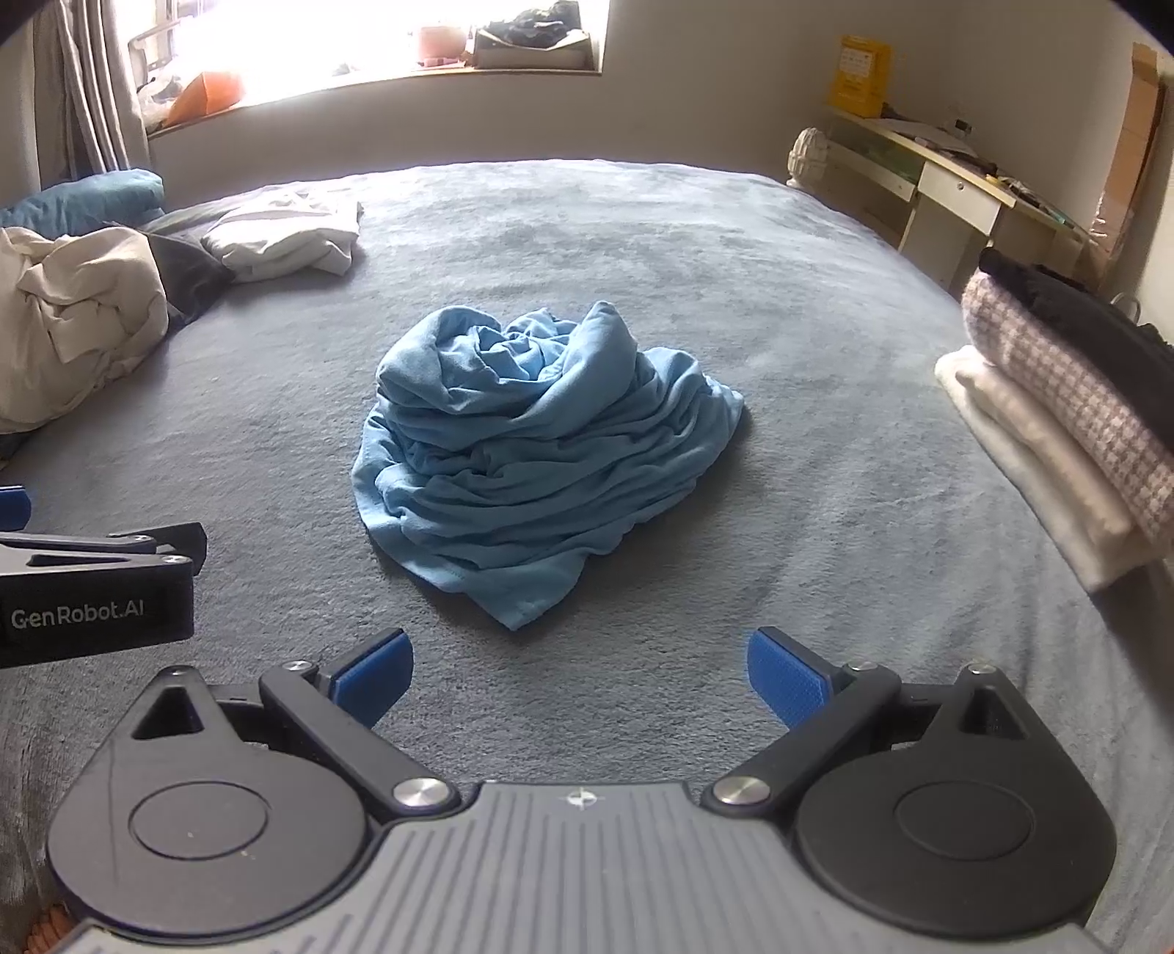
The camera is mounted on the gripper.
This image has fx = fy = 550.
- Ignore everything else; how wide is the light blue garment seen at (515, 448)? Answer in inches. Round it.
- 7 in
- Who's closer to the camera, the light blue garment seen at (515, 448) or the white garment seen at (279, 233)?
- the light blue garment
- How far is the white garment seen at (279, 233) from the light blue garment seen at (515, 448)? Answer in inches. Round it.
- 19 in
